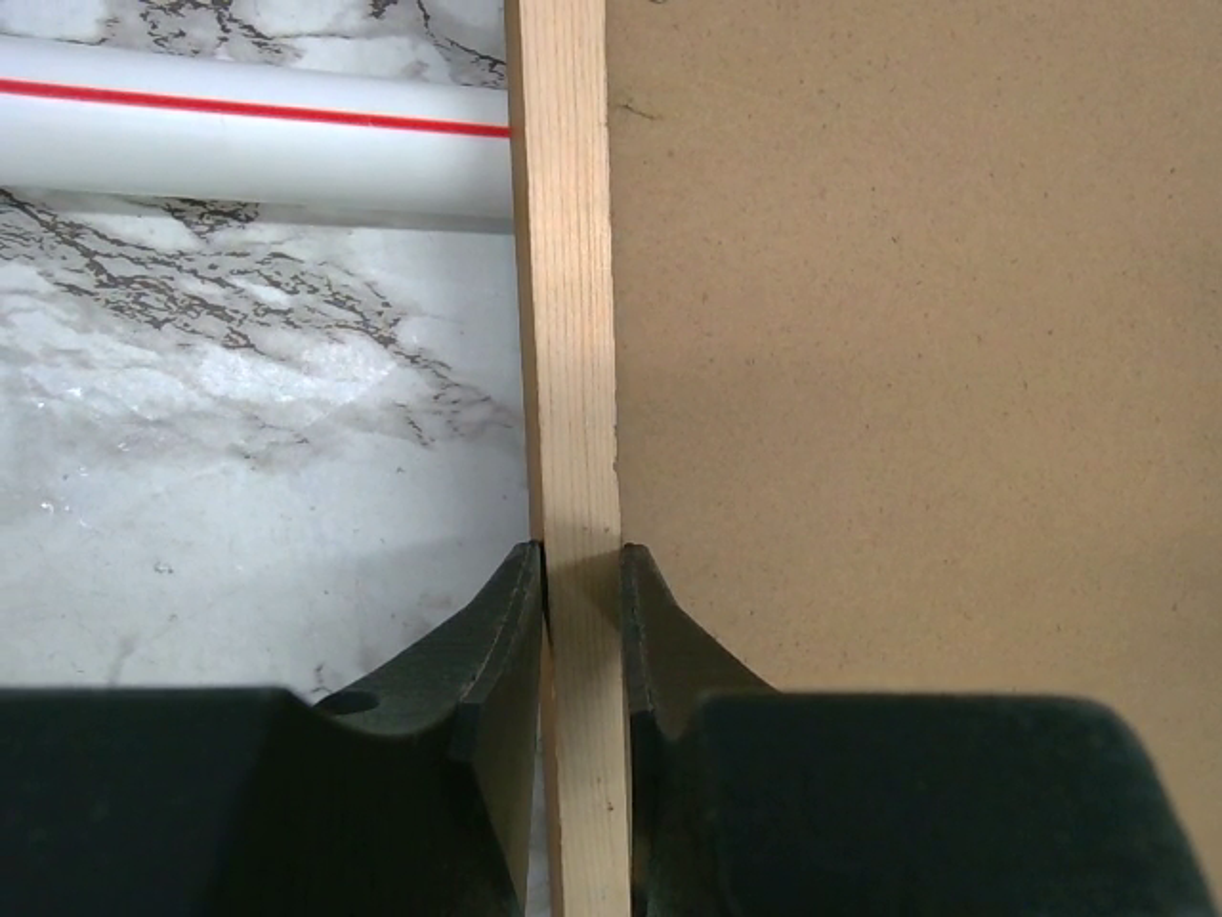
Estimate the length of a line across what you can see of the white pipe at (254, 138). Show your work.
Real span ~ 2.4 cm
Opposite edges: (251, 198), (259, 65)
Span in pixels = sqrt((259 - 251)**2 + (198 - 65)**2) = 133 px
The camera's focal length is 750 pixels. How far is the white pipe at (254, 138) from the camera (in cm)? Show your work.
Depth = focal length * real span / span in pixels = 750 * 2.4 / 133 = 13.5 cm
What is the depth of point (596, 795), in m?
0.151
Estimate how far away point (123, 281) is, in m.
0.153
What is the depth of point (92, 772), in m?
0.032
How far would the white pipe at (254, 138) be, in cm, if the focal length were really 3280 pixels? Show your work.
Depth = focal length * real span / span in pixels = 3280 * 2.4 / 133 = 59.2 cm
